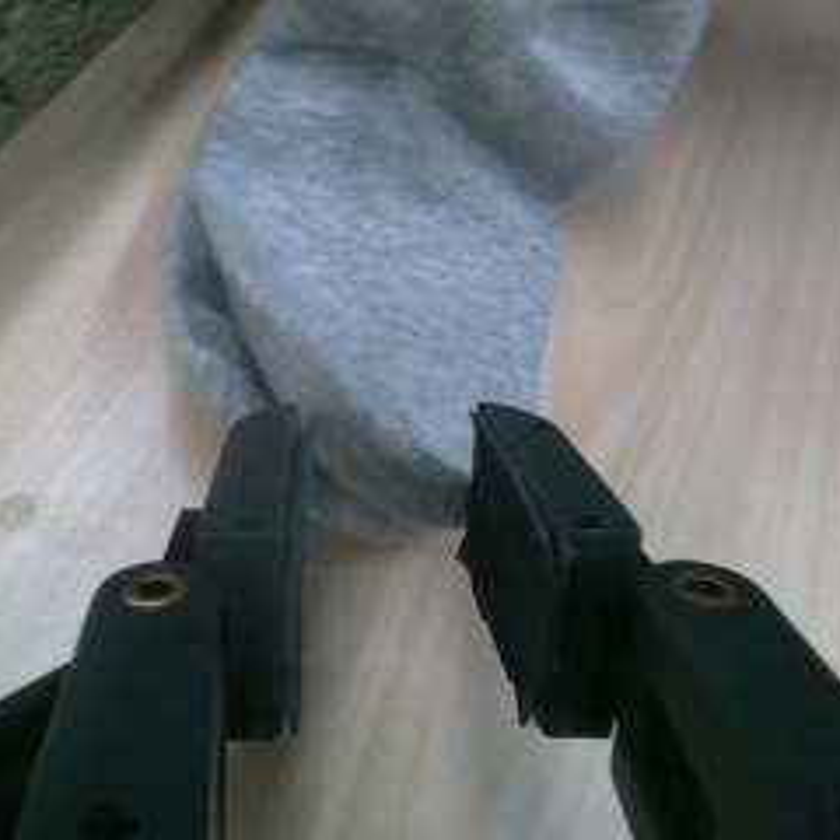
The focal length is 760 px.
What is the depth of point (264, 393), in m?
0.118
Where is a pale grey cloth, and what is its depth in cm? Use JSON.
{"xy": [421, 117], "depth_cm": 15.7}
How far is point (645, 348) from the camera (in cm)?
16.0
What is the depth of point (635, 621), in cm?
7.0
